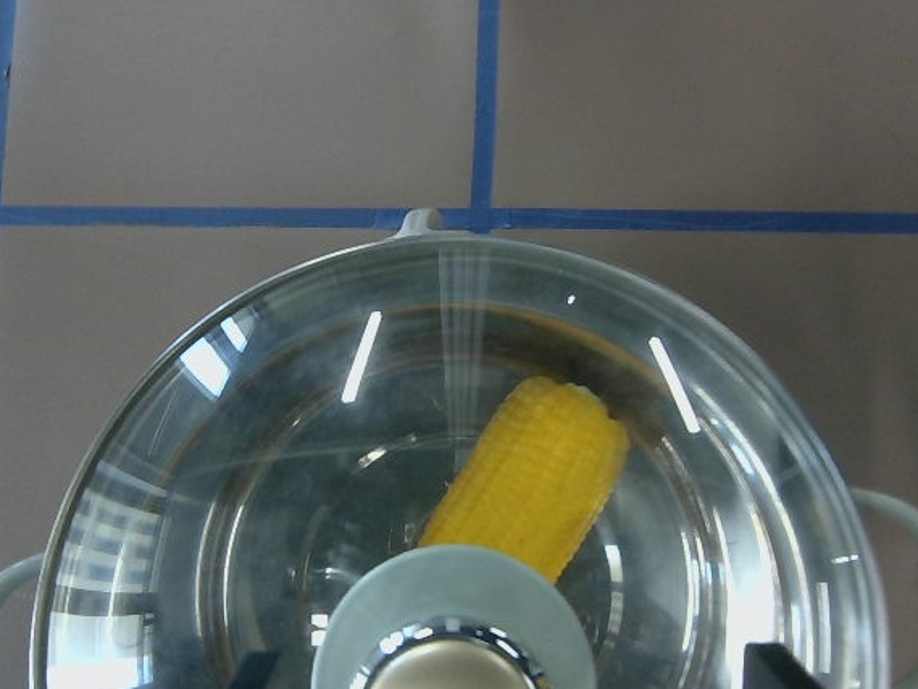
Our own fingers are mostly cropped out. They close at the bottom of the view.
Prompt: Along the approach direction, how far is the lid at pixel (284, 452) past the fingertips, in cm? Round it.
Response: 13 cm.

Prompt: Along the approach direction, how far is the corn past the fingertips, in cm? Round it.
Response: 10 cm.

Prompt: Teleop question: on the wrist feed, do I drive up or down to aim at the corn?
Response: Up.

Prompt: In this wrist-cam shot, is the lid at pixel (284, 452) on the left or the right side of the fingers?
Response: Left.

Prompt: Do I correct left or right to get aligned with the corn?
Response: Right.

